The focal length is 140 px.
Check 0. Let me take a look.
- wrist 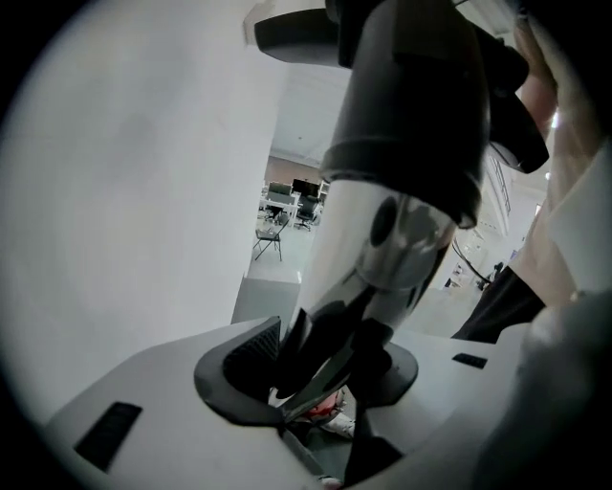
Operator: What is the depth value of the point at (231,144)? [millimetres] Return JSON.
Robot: {"answer_mm": 366}
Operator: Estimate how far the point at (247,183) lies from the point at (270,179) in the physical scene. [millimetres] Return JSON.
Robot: {"answer_mm": 5313}
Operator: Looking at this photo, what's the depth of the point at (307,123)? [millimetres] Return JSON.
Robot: {"answer_mm": 2632}
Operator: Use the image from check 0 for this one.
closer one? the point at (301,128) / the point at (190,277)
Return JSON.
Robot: {"answer": "point at (190,277)"}
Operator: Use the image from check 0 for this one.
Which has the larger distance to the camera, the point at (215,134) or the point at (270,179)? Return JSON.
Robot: {"answer": "point at (270,179)"}
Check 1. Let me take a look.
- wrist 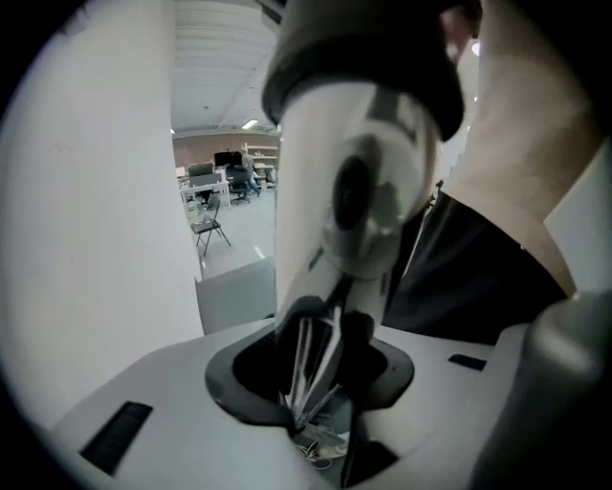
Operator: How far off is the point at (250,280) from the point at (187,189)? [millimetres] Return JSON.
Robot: {"answer_mm": 2939}
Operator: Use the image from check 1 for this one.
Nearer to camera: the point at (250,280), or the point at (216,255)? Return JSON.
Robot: {"answer": "point at (250,280)"}
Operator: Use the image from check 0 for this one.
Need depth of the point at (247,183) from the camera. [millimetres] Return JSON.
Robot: {"answer_mm": 805}
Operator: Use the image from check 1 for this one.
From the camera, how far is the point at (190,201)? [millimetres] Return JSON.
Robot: {"answer_mm": 3159}
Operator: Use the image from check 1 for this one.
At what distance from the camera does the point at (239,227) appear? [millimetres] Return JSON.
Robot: {"answer_mm": 2707}
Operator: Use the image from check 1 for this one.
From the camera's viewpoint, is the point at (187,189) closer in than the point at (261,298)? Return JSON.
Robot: {"answer": false}
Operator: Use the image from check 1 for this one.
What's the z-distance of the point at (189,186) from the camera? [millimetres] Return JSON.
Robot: {"answer_mm": 2608}
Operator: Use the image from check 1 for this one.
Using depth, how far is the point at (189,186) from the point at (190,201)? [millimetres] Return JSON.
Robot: {"answer_mm": 727}
